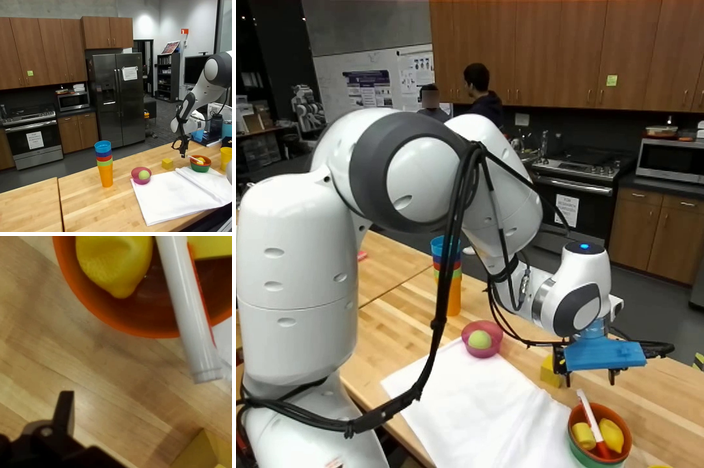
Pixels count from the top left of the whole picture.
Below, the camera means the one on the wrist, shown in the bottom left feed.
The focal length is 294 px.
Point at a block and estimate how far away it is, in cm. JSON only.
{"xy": [208, 453], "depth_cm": 22.8}
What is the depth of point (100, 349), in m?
0.24
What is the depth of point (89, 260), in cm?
17.2
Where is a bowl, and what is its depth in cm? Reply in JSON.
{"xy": [144, 332], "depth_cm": 17.4}
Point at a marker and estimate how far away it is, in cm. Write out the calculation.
Pixel: (188, 304)
Opposite edges: (173, 307), (202, 299)
Apparent size = √((202 - 173)² + (307 - 299)²) = 30 px
Physical size ≈ 1.6 cm
Depth = focal length · physical size / apparent size = 294 · 1.6 / 30 = 15.7 cm
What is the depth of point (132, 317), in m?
0.19
